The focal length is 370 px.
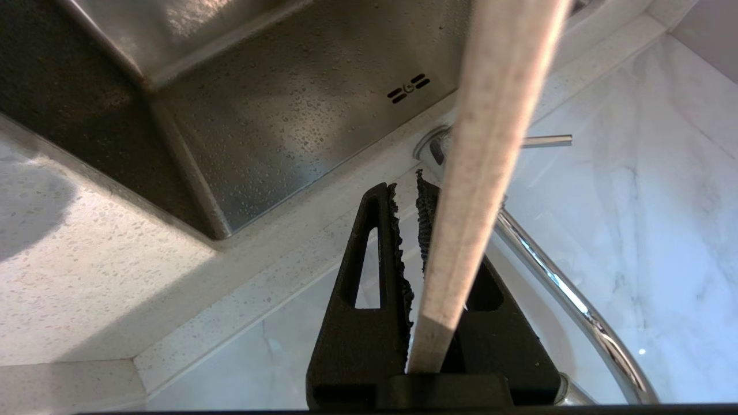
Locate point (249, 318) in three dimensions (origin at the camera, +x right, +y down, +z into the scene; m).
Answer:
(-0.134, 0.122, 0.412)

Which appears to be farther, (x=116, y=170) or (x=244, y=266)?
(x=244, y=266)

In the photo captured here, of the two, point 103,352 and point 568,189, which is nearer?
point 103,352

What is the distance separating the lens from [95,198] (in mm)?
203

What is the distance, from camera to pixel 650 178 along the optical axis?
0.465 meters

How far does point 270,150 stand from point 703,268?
0.511 meters

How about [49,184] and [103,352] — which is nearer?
[49,184]

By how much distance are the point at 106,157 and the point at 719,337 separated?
0.593 meters

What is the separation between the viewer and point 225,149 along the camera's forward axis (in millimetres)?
396

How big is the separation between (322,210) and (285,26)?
0.232m

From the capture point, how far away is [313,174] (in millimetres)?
390

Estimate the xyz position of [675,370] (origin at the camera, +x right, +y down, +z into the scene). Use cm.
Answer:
(32.1, 16.9, 38.4)

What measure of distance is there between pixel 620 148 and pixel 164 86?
1.861 feet

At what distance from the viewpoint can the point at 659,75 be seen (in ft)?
1.718

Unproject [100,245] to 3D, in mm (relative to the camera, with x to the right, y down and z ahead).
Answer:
(-170, 23, 232)

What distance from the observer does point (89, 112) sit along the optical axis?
253mm

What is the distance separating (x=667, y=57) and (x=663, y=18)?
6.0cm

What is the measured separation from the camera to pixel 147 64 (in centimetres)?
39.0

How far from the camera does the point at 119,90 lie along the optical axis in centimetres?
33.6

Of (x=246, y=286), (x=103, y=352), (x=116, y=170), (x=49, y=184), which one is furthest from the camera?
(x=246, y=286)

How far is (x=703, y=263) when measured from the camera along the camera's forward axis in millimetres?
425

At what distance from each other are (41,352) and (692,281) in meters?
0.633

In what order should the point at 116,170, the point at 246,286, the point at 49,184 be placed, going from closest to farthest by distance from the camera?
the point at 49,184
the point at 116,170
the point at 246,286
